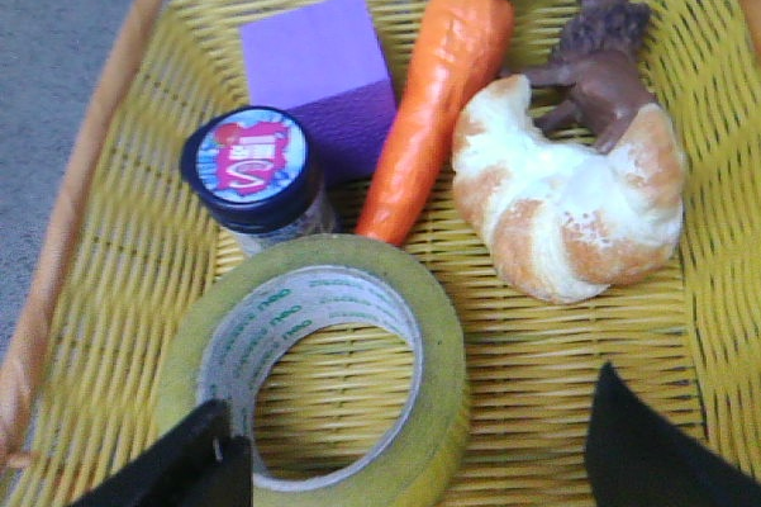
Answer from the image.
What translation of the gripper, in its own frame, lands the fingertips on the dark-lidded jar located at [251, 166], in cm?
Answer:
6.0 cm to the left, 2.5 cm up, 13.5 cm forward
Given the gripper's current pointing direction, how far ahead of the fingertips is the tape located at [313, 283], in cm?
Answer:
about 13.5 cm
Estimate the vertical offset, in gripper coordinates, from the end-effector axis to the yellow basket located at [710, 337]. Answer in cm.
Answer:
4.0 cm down
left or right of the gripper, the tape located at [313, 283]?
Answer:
left
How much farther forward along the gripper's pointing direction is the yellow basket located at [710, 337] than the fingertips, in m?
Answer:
about 0.124 m
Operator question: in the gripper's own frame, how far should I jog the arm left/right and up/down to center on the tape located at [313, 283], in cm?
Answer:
4.0 cm to the left, 2.3 cm down
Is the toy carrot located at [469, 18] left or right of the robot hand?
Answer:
right
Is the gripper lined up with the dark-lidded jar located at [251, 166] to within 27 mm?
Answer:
nope
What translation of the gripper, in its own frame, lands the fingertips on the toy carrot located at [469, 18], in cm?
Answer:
2.5 cm to the right, 7.7 cm up, 19.3 cm forward
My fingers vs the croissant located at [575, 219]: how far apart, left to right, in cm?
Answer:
5.9 cm to the right
